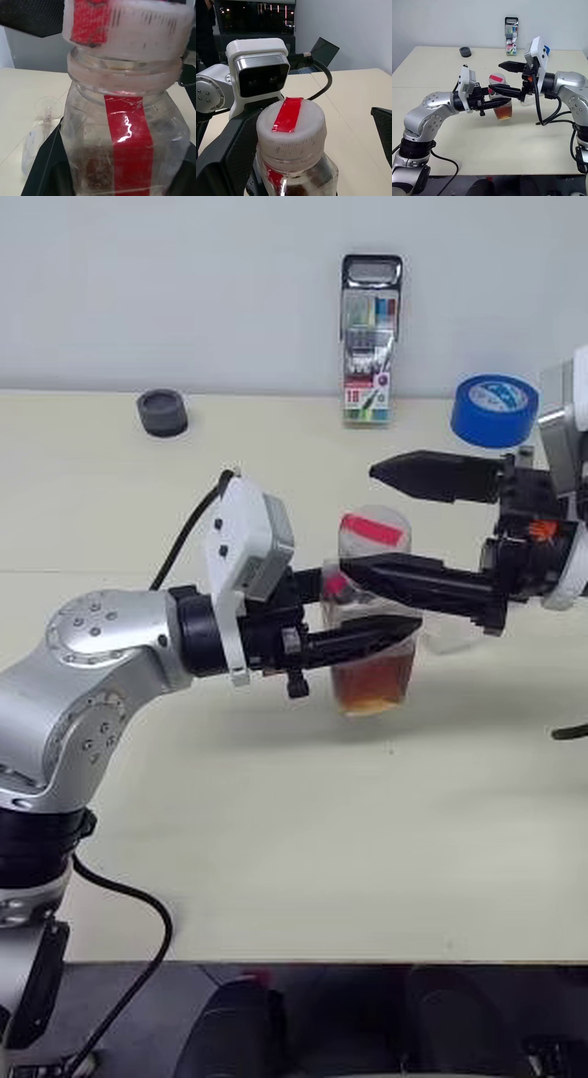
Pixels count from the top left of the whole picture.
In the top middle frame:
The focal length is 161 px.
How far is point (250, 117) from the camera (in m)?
0.077
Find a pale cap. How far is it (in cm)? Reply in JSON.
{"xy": [312, 126], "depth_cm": 7.8}
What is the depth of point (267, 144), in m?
0.076
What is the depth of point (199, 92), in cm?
20.7
